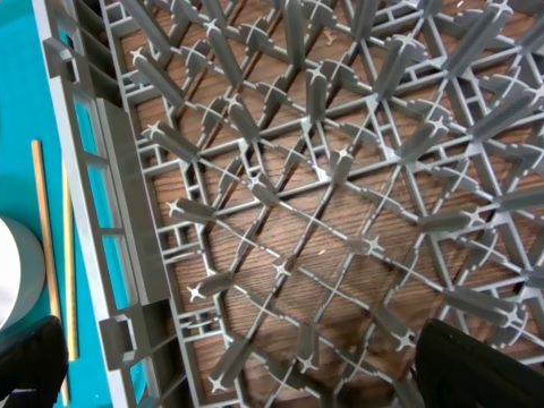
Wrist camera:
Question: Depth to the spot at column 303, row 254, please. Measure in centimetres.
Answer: 29.5 cm

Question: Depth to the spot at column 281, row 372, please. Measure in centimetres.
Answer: 27.3 cm

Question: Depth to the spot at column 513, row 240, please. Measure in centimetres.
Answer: 27.1 cm

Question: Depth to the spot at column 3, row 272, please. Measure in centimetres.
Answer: 31.8 cm

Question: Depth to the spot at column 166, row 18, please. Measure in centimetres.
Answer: 33.1 cm

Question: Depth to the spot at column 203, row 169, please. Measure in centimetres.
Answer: 30.9 cm

